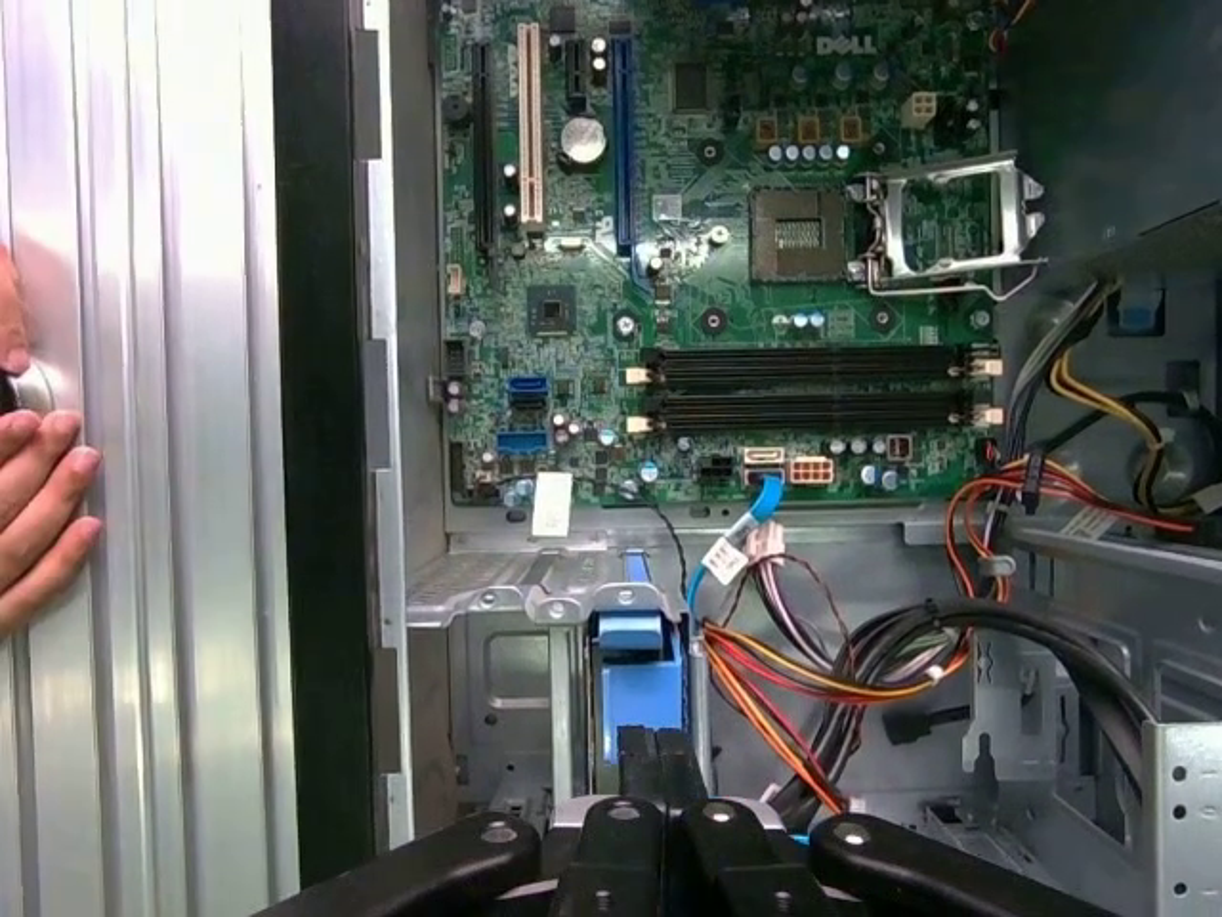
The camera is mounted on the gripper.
Suppose two copies of the chip @ (795,224) slid sideways at the same speed in opposite directions. Which way, left or right, is the one that exits the photo last going?
A) left B) right
Answer: A
Which way should a virtual pan shift the view, left or right, so that the chip @ (795,224) drifts toward the edge?
A) left B) right
Answer: A
